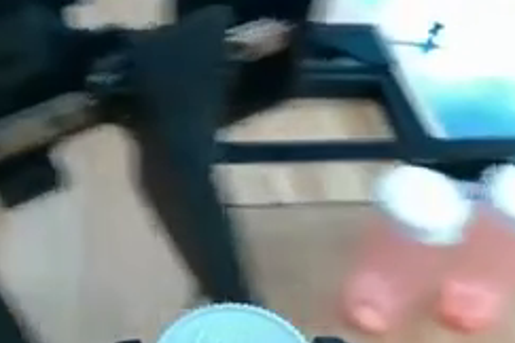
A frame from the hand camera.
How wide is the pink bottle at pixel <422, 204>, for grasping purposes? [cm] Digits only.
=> 2.7
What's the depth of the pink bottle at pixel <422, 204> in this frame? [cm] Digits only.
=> 20.7
